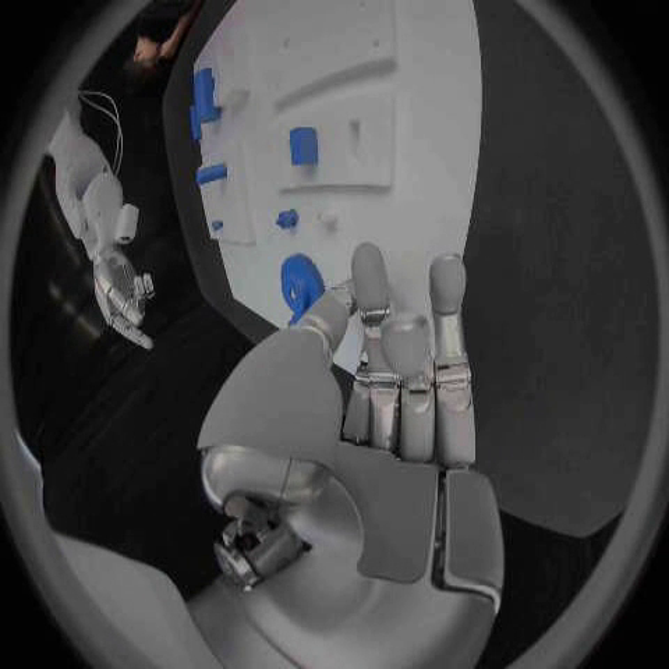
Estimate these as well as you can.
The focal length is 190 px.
### How much more distant from the viewpoint is the disc at pixel (300, 283) than the spot at pixel (480, 310)? Reply in plain English.
The depth offset of the disc at pixel (300, 283) relative to the spot at pixel (480, 310) is 2.8 inches.

### How far away does the spot at pixel (434, 177) sit from the point where this was shot? Reply in plain English.
Relative to the camera, the spot at pixel (434, 177) sits at a depth of 3.9 inches.

### Of the spot at pixel (357, 239) and the spot at pixel (303, 304), which one is farther from the camera? Reply in plain English.
Between the spot at pixel (303, 304) and the spot at pixel (357, 239), the one lying at greater depth is the spot at pixel (303, 304).

